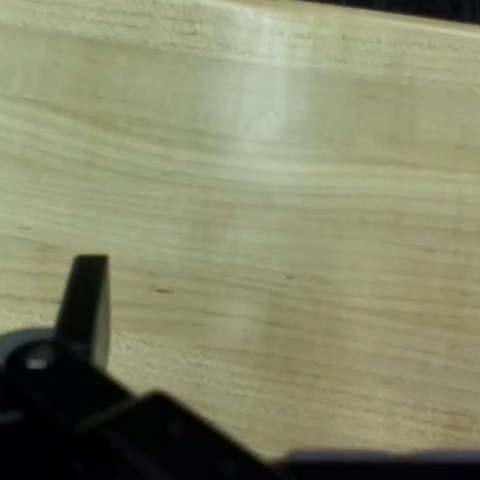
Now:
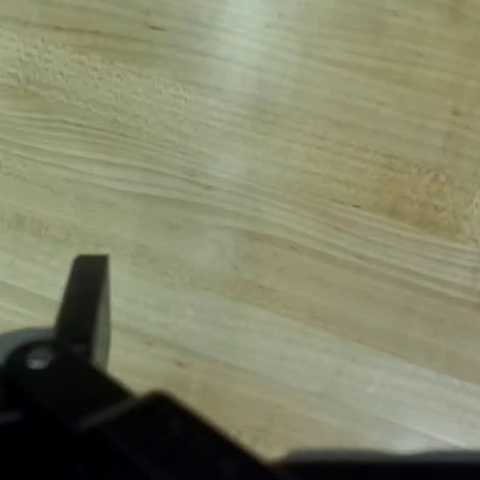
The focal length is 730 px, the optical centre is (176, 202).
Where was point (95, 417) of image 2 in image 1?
on the gripper
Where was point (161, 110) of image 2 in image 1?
[181, 377]
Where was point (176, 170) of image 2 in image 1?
hidden
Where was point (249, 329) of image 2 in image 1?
out of view
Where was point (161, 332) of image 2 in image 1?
out of view
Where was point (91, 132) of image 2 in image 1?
hidden
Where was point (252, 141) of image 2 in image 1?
[288, 404]
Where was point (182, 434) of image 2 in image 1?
on the gripper
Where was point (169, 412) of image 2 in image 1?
on the gripper
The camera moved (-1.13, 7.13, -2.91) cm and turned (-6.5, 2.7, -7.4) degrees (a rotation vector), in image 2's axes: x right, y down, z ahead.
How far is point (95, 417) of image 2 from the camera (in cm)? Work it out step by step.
Match in image 1: it moves with the camera, so can't triangulate
Depth by eye ≈ 9.3 cm
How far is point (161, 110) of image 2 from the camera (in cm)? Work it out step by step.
Match in image 1: (181, 377)
Lens distortion: small
Corrected for the turn = (181, 377) rotated by (6.5, -2.7, 7.4) degrees = (130, 289)
Shift in y = 289 - 110 = 179 px
Pixels from centre = 289 - 202 = 87 px
Depth = (focal length * move down - pixels from centre * move ahead) / shift = (730 * 7.13 - 87 * (-2.91)) / 179 = (5204.9 - (-253.17)) / 179 = 5458.07 / 179 = 30.5 cm
